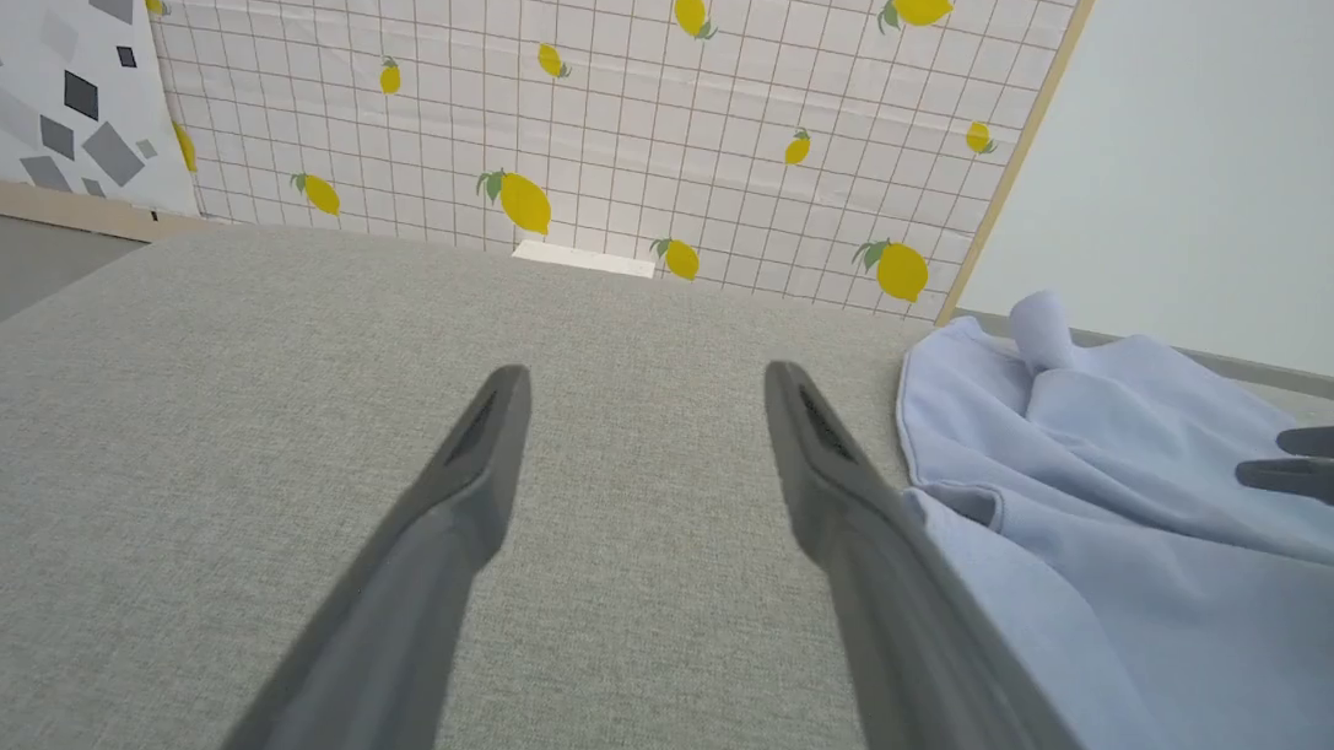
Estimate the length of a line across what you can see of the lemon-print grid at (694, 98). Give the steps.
True size ≈ 123.9 cm
Edges: (159, 22), (1012, 144)
Size in the image = sqrt((1012 - 159)^2 + (144 - 22)^2) = 862 px
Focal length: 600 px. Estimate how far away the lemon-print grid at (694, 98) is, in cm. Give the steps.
Distance = focal length * true size / size in the image = 600 * 123.9 / 862 = 86.2 cm
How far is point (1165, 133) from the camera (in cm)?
91.3
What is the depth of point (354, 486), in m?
0.234
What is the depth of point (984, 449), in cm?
28.4
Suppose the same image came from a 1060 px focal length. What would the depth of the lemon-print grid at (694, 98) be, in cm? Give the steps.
Distance = focal length * true size / size in the image = 1060 * 123.9 / 862 = 152.4 cm
